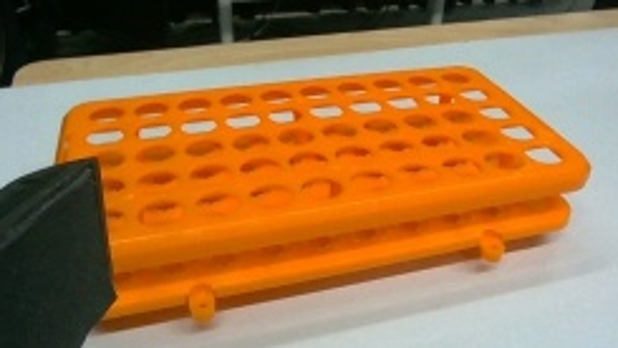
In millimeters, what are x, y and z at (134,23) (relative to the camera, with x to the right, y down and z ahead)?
(-547, -474, 1729)

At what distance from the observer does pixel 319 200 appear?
23.2 cm

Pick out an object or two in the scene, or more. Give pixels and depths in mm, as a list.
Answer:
- orange rack (321, 170): 249 mm

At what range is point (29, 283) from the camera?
7.0 centimetres

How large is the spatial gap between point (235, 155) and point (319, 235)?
0.196 ft

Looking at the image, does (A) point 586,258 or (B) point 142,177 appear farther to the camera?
(A) point 586,258

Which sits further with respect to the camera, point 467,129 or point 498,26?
point 498,26

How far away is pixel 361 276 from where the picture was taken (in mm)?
260

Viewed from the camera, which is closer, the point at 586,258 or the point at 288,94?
the point at 586,258

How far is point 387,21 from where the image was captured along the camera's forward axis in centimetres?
226.2

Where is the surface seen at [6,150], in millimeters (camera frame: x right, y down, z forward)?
(-188, -15, 344)

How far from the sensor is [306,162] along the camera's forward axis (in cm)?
26.0

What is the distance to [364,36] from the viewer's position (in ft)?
1.871

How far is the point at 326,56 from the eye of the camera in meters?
0.474

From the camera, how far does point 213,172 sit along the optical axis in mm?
253

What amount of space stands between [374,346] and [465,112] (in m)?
0.139

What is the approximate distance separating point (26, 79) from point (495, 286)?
1.368 feet
